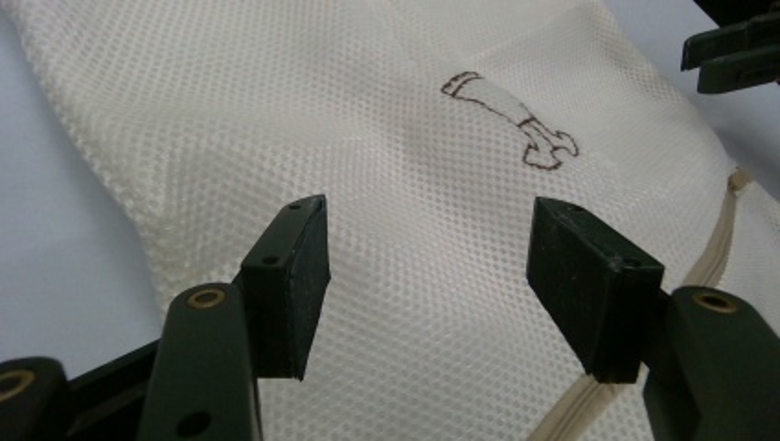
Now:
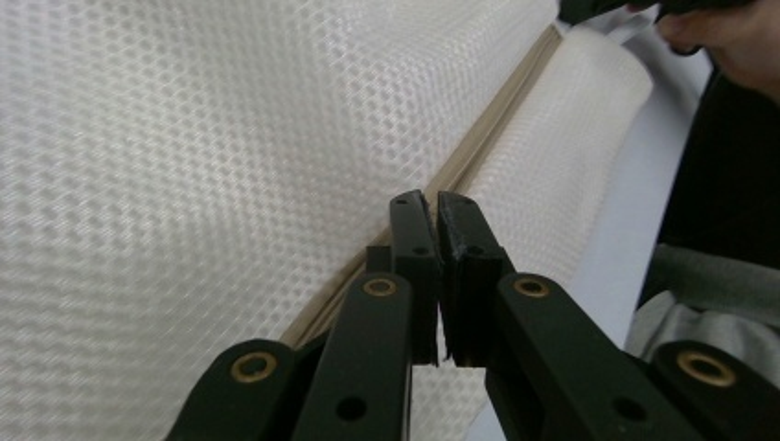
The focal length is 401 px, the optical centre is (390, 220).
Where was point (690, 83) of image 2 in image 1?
out of view
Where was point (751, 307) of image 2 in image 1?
out of view
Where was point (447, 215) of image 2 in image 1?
on the gripper
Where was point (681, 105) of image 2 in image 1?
out of view
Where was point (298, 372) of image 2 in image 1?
on the gripper
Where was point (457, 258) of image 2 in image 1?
on the gripper
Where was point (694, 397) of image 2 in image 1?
on the gripper
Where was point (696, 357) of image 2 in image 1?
on the gripper
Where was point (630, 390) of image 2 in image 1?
on the gripper
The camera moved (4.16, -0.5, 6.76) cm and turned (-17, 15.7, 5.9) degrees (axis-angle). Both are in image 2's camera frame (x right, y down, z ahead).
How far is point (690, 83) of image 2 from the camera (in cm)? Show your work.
Same point in image 1: out of view, so can't triangulate
Estimated depth ≈ 36.1 cm
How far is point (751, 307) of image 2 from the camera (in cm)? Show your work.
Same point in image 1: out of view, so can't triangulate
Estimated depth ≈ 35.7 cm
